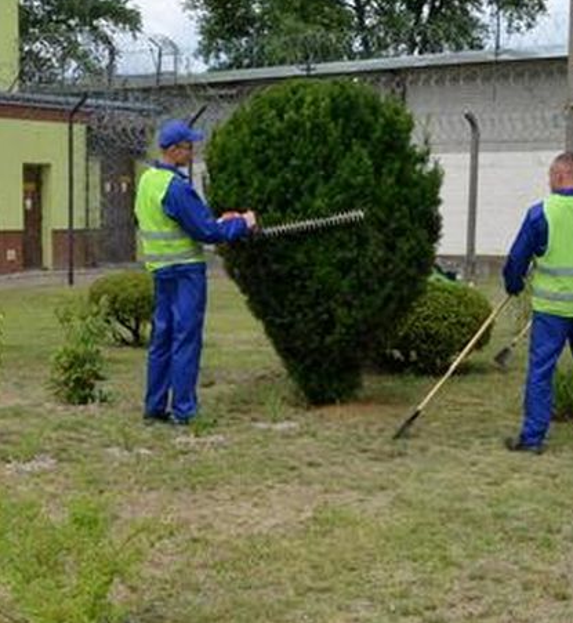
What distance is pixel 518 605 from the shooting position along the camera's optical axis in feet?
17.3

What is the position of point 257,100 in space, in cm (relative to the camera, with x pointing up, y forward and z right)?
(140, 975, -19)

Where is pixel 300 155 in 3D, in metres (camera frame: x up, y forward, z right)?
(0.98, 9.31, 0.09)

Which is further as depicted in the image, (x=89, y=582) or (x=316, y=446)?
(x=316, y=446)

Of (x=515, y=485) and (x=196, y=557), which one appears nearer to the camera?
(x=196, y=557)

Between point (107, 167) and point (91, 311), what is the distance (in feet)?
73.7

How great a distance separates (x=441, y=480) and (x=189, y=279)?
2395 millimetres

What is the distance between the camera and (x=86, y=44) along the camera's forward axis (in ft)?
136

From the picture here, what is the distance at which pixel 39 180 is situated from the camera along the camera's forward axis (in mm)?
31260

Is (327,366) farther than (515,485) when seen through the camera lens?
Yes

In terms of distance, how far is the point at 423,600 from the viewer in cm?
534

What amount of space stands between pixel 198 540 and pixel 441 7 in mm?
39409

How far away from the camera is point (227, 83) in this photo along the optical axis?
3386 cm

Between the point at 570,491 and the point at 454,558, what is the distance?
1495mm

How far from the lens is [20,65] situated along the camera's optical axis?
126ft

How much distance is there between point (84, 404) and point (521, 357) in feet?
15.5

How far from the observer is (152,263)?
30.3 feet

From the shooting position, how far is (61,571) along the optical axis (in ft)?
15.9

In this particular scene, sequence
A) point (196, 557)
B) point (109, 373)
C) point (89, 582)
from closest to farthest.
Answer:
point (89, 582), point (196, 557), point (109, 373)

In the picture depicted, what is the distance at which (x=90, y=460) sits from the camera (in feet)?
26.0

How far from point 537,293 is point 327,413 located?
1.79 m

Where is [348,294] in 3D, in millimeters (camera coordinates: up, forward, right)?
(103, 9230, 386)

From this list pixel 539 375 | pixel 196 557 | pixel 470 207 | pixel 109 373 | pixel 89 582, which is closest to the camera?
pixel 89 582
